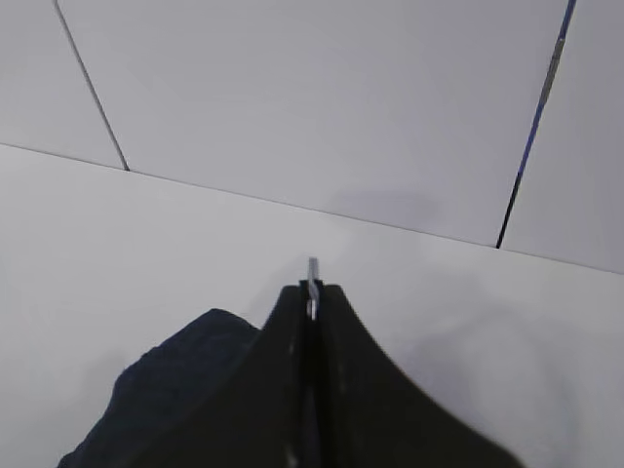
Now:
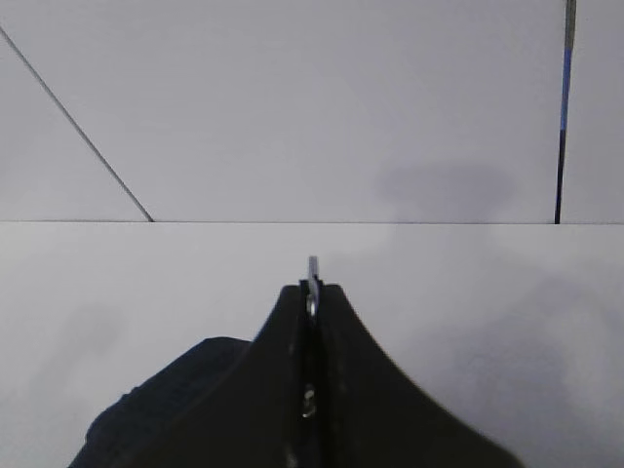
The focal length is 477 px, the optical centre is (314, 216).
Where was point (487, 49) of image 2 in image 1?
[478, 90]
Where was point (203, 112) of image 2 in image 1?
[213, 81]
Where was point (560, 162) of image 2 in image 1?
[511, 198]
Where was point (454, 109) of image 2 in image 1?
[438, 134]
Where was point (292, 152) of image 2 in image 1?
[285, 137]
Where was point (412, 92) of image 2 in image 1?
[407, 110]
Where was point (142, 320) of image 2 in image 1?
[107, 260]
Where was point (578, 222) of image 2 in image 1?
[513, 253]
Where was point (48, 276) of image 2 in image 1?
[12, 200]
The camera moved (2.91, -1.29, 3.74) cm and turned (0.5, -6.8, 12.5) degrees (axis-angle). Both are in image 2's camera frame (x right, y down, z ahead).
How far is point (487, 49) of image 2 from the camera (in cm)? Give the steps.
Match in image 1: (478, 90)
Lens distortion: small
Without the rotation = (478, 90) rotated by (-0.5, 6.8, -12.5) degrees = (510, 49)
Disparity in x = 510 − 487 = 23 px
Pixels from centre = 510 − 314 = 196 px
Depth = (focal length × move right − pixels from centre × move ahead) ÷ disparity = (477 × 2.91 − 196 × 3.74) ÷ 23 = (1388.07 − 733.04) ÷ 23 = 655.03 ÷ 23 = 28.5 cm
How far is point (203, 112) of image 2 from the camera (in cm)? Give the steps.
Match in image 1: (213, 81)
Lens distortion: small
Without the rotation = (213, 81) rotated by (-0.5, 6.8, -12.5) degrees = (245, 107)
Disparity in x = 245 − 203 = 42 px
Pixels from centre = 245 − 314 = -69 px
Depth = (focal length × move right − pixels from centre × move ahead) ÷ disparity = (477 × 2.91 − (-69) × 3.74) ÷ 42 = (1388.07 − (-258.06)) ÷ 42 = 1646.13 ÷ 42 = 39.2 cm
